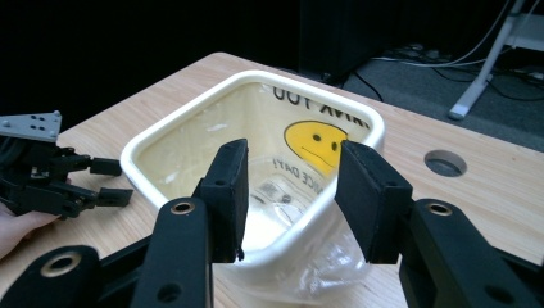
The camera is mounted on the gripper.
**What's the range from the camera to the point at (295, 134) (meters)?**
0.28 m

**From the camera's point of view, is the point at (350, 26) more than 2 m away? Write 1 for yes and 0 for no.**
0

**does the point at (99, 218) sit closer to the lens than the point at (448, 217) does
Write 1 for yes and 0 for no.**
0

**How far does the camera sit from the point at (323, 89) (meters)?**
0.51 m

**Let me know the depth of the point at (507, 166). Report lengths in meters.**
0.35 m

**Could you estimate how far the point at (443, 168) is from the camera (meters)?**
0.37 m

